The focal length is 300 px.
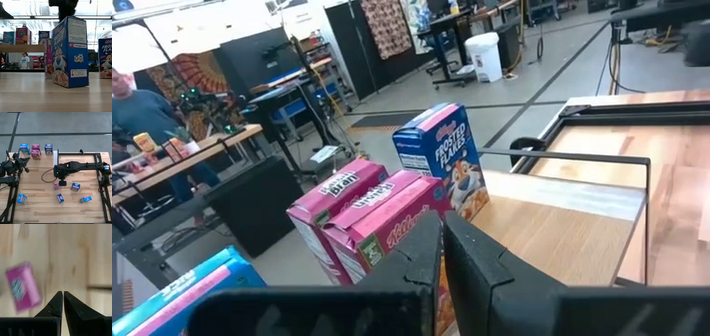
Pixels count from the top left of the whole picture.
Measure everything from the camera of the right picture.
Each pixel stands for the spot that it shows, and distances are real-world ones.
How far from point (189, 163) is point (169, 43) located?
249.6 centimetres

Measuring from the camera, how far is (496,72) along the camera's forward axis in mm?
4162

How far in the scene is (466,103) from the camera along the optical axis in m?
3.828

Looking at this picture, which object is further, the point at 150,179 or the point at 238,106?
the point at 238,106

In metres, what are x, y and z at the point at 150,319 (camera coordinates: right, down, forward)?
(-0.139, 0.079, 0.158)

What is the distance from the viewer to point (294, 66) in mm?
3060

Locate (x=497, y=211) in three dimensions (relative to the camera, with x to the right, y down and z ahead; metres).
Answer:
(0.092, 0.046, 0.334)

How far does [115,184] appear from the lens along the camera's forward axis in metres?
2.081

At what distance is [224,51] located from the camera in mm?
2632

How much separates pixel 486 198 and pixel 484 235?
0.277 metres

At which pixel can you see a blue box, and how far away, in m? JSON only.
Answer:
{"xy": [445, 153], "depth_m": 0.294}

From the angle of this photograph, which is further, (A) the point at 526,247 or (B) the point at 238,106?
(B) the point at 238,106

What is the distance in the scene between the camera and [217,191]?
2.196 m

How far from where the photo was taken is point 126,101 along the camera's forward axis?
231.1 centimetres

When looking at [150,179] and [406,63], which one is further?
[406,63]

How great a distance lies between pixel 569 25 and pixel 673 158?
19.932ft

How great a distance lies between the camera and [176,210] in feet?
7.610

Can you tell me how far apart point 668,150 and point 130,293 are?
11.842 ft
